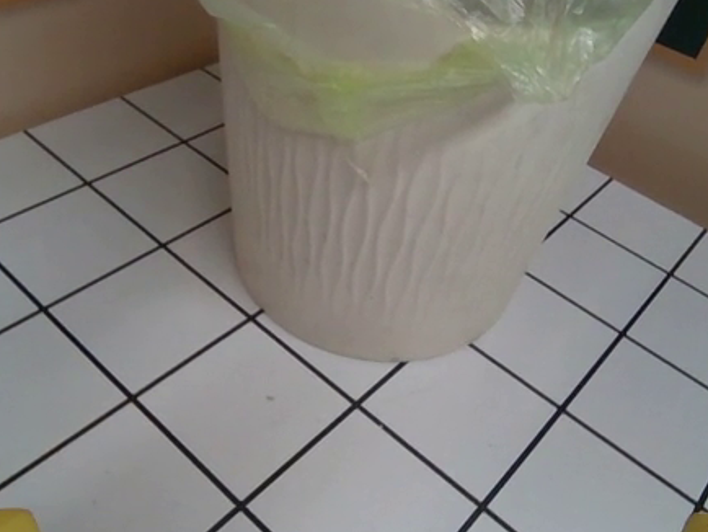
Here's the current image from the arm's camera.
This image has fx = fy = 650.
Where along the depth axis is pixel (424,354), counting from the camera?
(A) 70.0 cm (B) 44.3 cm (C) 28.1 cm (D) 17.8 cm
B
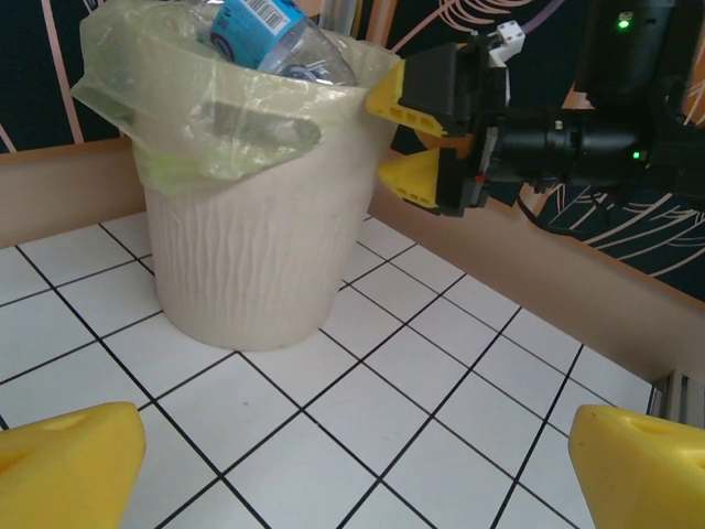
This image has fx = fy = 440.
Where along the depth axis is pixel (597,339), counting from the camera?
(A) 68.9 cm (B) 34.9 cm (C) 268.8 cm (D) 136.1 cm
A
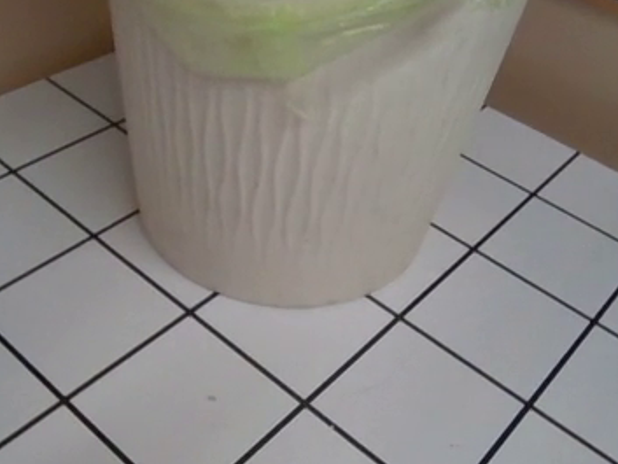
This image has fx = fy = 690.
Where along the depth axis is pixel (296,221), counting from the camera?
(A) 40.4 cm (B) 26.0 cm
A
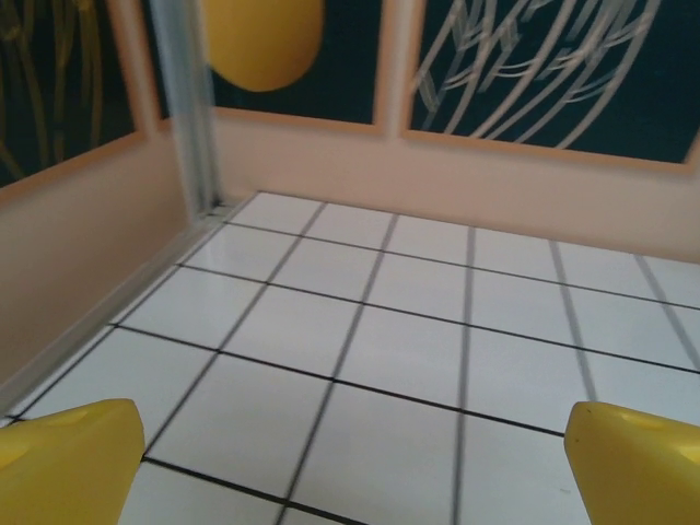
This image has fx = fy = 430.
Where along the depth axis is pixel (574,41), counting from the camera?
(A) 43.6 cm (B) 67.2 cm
A
